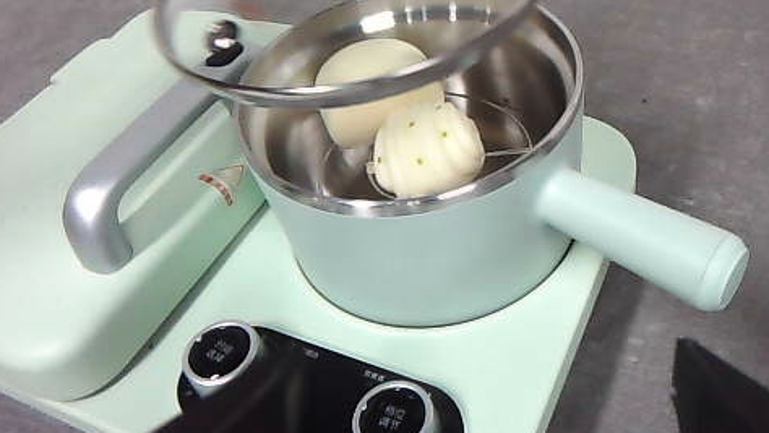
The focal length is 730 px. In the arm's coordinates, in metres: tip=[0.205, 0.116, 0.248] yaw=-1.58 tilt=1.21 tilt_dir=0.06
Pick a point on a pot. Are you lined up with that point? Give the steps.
Pot: pixel (442, 244)
Spot straight below the gripper: below the image
Offset right in the image ≈ -0.037 m
Offset up in the image ≈ 0.136 m
Image right, in the arm's axes = (cos(yaw), sin(yaw)) = (cos(-1.58), sin(-1.58)) = (-0.009, -1.000)
Image up, in the arm's axes = (-sin(yaw), cos(yaw)) = (1.000, -0.009)
Move = offset right × image right + offset up × image up = -0.037 × (-0.009, -1.000) + 0.136 × (1.000, -0.009) = (0.136, 0.036) m
New position = tip + move = (0.205, 0.116) + (0.136, 0.036) = (0.341, 0.152) m
Distance to move = √(0.136² + 0.036²) = 0.141 m
Lined up (within 0.02 m)? 0.141 ≥ 0.02, so no
